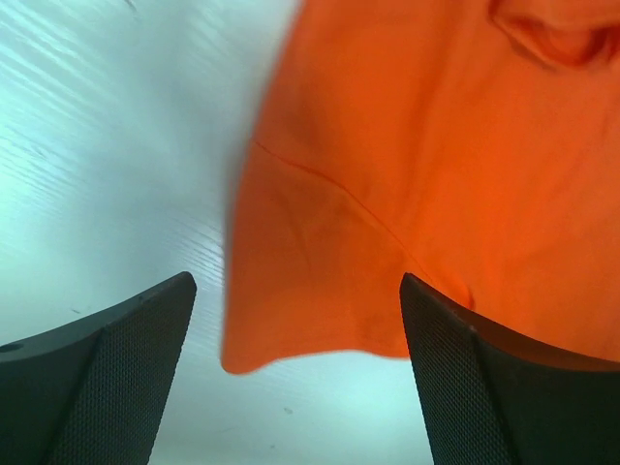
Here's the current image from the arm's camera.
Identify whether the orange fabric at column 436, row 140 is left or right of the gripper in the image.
right
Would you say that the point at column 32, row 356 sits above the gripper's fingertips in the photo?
no
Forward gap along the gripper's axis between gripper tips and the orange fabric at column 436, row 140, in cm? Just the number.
8.6
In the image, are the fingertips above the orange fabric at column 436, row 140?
no
